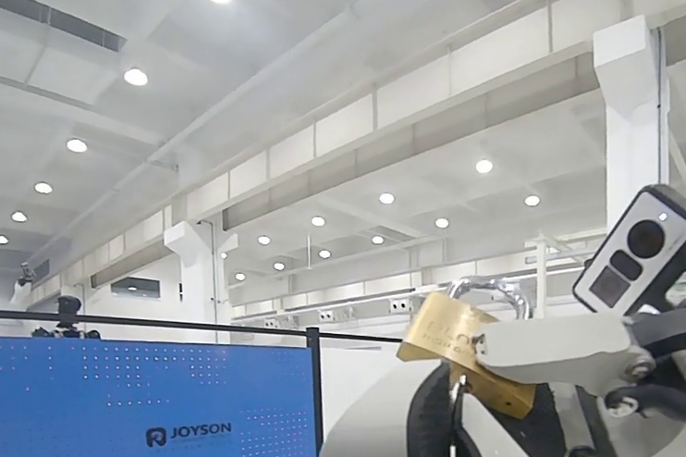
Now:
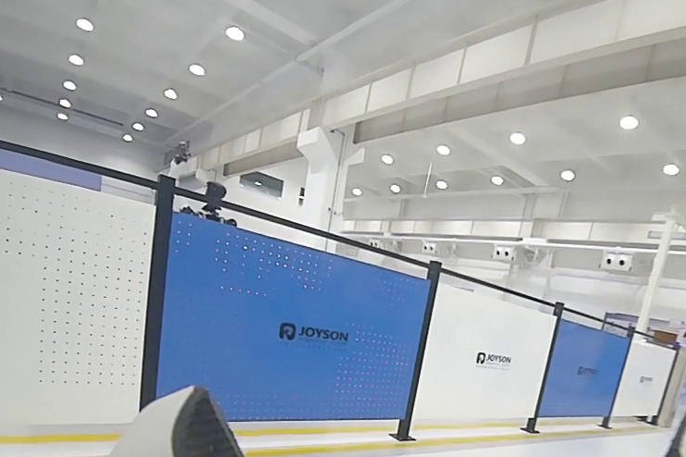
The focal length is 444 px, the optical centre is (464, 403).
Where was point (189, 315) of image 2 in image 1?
[36, 445]
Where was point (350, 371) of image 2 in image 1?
out of view
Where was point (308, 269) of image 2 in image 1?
[170, 365]
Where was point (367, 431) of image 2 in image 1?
out of view
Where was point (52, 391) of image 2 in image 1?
out of view
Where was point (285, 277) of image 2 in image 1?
[144, 378]
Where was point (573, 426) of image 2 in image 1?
hidden
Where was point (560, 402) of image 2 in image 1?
hidden
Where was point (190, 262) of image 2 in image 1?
[26, 386]
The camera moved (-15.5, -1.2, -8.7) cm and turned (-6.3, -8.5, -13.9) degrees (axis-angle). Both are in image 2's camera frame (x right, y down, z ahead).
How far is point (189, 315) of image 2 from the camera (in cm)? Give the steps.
Match in image 1: (36, 445)
Lens distortion: too large to triangulate
Estimated depth ≈ 189.9 cm
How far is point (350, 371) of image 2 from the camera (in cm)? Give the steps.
Match in image 1: out of view, so can't triangulate
Estimated depth ≈ 253.9 cm
